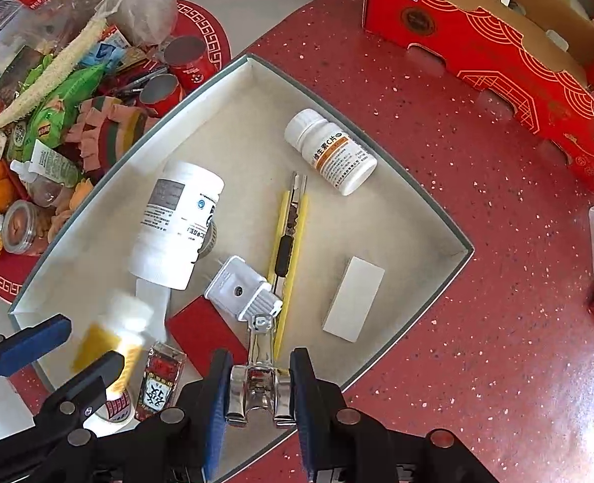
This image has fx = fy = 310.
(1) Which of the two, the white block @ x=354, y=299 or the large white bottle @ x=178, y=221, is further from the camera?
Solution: Between the white block @ x=354, y=299 and the large white bottle @ x=178, y=221, the more distant from the lens is the white block.
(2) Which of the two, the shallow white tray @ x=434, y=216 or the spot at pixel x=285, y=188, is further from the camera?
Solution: Between the shallow white tray @ x=434, y=216 and the spot at pixel x=285, y=188, the more distant from the lens is the spot at pixel x=285, y=188.
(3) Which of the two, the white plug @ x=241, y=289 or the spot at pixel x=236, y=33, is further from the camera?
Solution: Between the white plug @ x=241, y=289 and the spot at pixel x=236, y=33, the more distant from the lens is the spot at pixel x=236, y=33.
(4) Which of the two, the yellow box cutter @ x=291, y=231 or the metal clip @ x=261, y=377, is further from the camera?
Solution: Between the yellow box cutter @ x=291, y=231 and the metal clip @ x=261, y=377, the more distant from the lens is the yellow box cutter.
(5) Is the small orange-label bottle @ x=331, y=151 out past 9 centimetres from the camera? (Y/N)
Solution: Y
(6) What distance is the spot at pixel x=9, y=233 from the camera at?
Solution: Seen from the camera, the spot at pixel x=9, y=233 lies at a depth of 0.322 metres.
